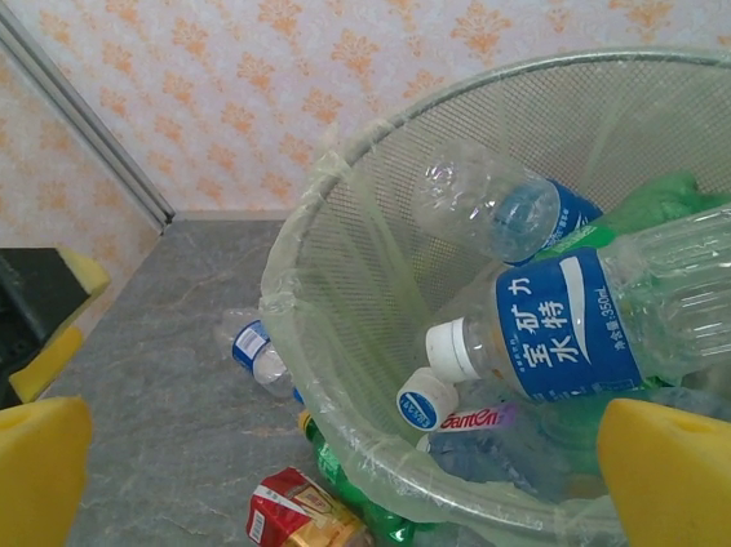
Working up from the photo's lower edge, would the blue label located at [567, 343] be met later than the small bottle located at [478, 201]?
No
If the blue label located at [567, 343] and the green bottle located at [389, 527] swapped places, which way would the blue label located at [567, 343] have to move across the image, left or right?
Left
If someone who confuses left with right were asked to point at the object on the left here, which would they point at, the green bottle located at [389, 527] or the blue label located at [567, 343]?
The blue label
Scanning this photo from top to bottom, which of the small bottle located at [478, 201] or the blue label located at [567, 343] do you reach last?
The blue label
